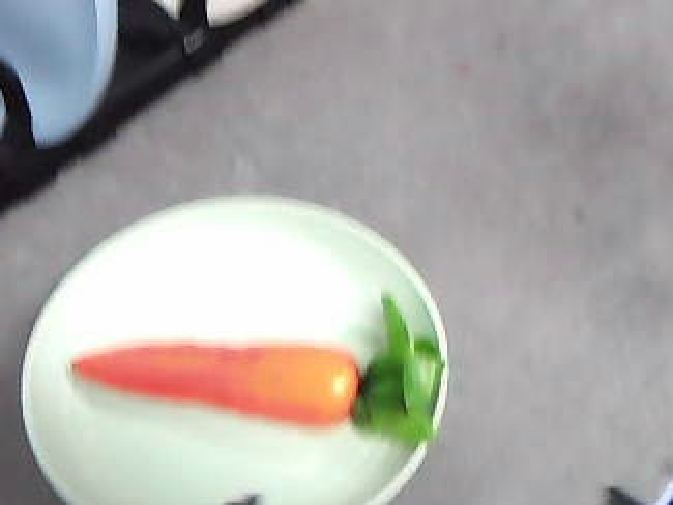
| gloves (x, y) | Can't see any gloves. |
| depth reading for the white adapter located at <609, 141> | White adapter not visible. |
| the plate located at <197, 278> depth from viewpoint | 0.512 m. |
